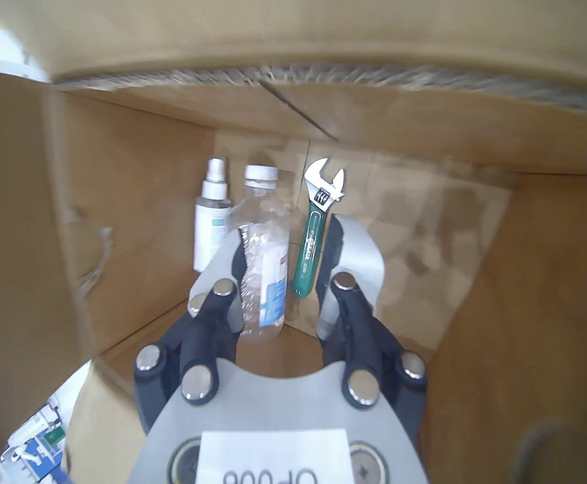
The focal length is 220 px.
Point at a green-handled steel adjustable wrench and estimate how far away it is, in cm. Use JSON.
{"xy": [323, 194], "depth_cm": 20.9}
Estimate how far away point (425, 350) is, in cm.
21.3
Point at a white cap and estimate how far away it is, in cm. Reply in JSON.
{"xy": [257, 175], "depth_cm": 19.0}
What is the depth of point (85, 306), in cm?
17.3
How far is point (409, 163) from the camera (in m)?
0.183
